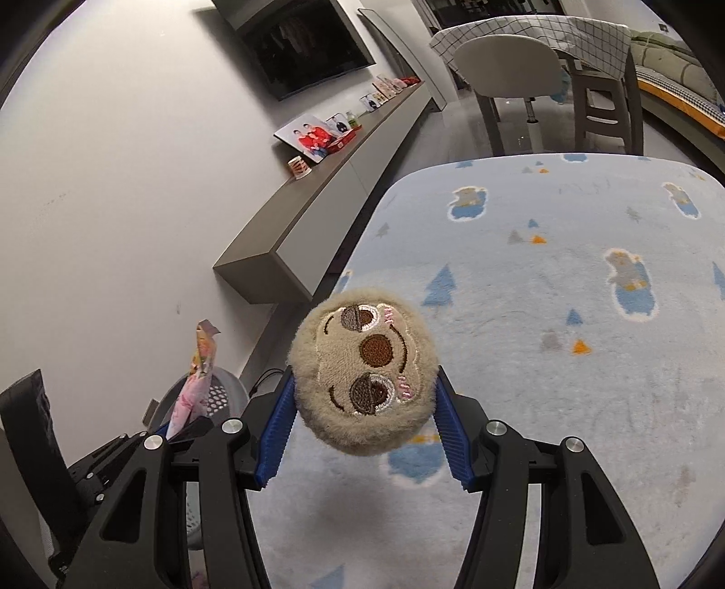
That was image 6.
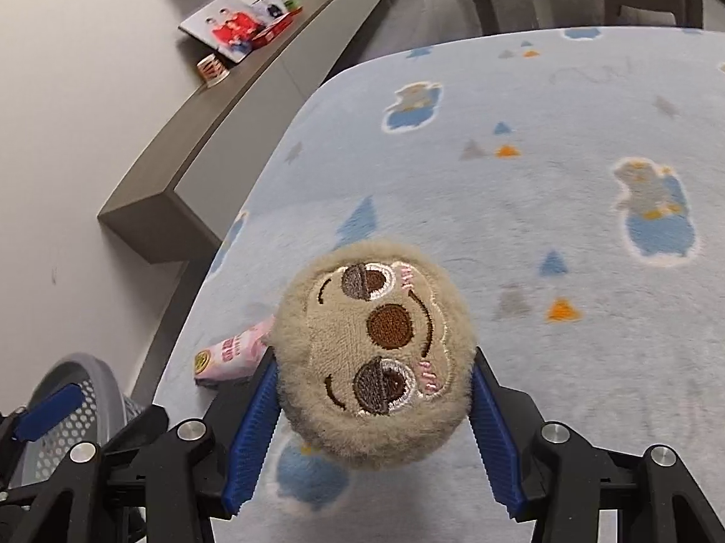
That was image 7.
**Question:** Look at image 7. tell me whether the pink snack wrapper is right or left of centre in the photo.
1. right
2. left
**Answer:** 2.

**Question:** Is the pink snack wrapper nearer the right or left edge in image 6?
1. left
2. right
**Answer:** 1.

